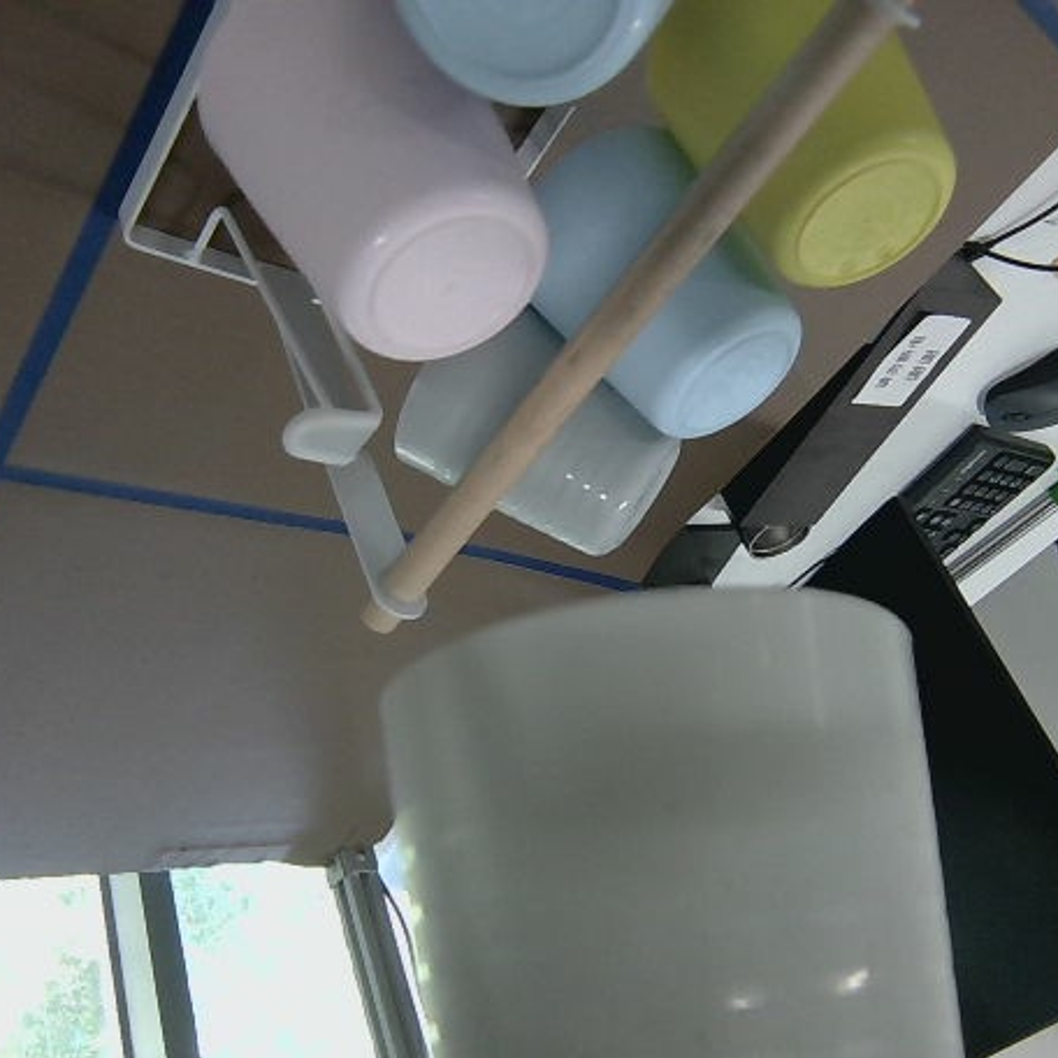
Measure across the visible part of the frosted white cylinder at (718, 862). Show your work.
Physical size ≈ 5.7 cm
Opposite edges: (415, 898), (933, 837)
Size in the image = √((933 − 415)² + (898 − 837)²) = 522 px
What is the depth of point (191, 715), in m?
0.667
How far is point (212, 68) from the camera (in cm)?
27.3
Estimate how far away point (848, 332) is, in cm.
60.8
